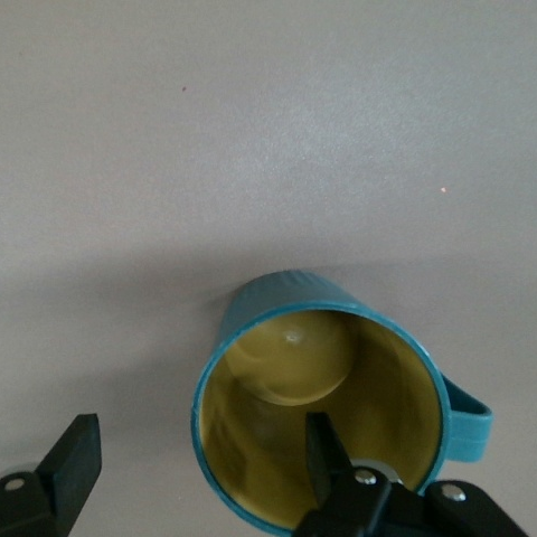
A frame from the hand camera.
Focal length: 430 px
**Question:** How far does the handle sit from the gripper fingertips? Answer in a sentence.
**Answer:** The handle is located 9.4 centimetres from the end effector's fingertips.

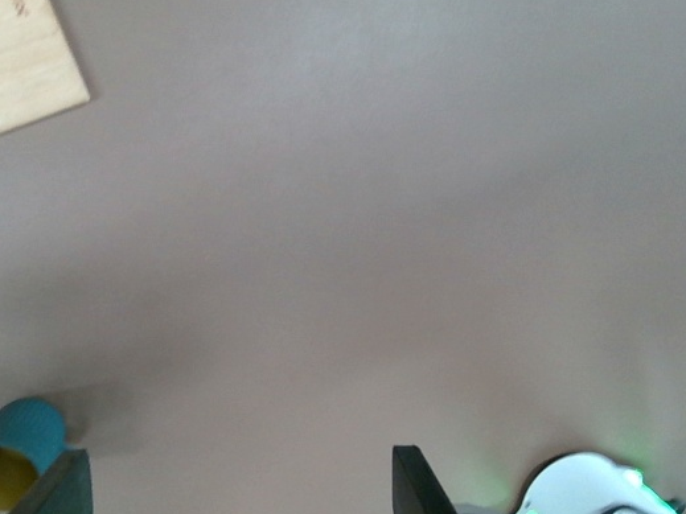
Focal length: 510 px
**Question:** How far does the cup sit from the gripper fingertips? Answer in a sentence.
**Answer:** The cup is located 39.3 centimetres from the end effector's fingertips.

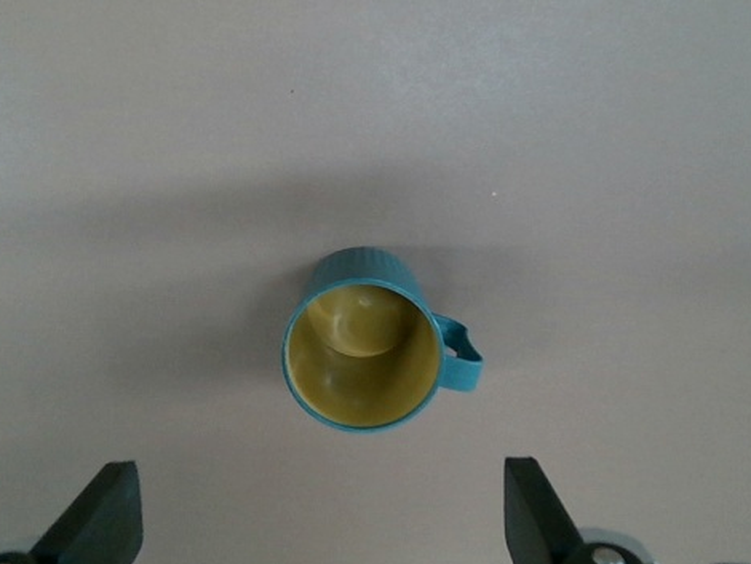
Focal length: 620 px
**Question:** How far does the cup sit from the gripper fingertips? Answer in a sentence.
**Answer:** The cup is located 23.8 centimetres from the end effector's fingertips.

